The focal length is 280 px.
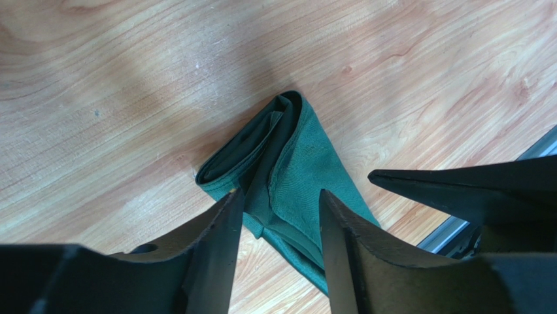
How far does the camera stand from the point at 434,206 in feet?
0.59

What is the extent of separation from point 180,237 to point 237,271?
164 mm

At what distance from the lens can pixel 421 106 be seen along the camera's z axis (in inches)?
10.57

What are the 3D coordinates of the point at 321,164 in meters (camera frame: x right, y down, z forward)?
(0.028, 0.004, 0.209)

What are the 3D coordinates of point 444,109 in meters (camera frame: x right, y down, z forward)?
(0.166, -0.052, 0.288)

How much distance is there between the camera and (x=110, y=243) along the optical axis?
6.80 inches

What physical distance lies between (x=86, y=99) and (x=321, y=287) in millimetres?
237

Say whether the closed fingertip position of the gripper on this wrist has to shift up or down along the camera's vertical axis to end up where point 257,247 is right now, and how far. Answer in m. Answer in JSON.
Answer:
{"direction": "down", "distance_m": 0.054}

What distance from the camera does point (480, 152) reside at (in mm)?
357

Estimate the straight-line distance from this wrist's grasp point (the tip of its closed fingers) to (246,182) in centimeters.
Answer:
3.5

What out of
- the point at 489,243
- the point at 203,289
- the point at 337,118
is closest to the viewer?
the point at 203,289

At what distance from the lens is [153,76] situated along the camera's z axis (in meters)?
0.15

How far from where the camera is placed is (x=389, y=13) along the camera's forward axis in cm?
21.1

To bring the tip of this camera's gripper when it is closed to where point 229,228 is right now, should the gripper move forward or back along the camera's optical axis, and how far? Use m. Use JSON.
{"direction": "back", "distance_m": 0.048}

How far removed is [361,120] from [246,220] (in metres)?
0.12

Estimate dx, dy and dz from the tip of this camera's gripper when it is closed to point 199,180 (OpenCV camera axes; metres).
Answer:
(-0.053, -0.005, 0.032)

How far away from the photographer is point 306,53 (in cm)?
19.1

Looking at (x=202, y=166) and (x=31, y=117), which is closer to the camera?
(x=31, y=117)

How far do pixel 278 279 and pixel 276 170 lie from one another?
0.13 m

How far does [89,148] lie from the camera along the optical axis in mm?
149

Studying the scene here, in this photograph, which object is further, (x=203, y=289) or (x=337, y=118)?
(x=337, y=118)

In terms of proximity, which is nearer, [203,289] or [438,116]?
[203,289]

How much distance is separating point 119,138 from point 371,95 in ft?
0.61

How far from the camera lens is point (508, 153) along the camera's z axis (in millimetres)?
398

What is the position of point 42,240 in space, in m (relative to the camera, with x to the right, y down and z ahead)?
(-0.133, 0.044, 0.154)

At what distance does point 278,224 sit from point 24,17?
0.549 ft

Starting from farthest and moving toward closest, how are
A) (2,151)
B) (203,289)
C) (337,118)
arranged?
(337,118), (2,151), (203,289)
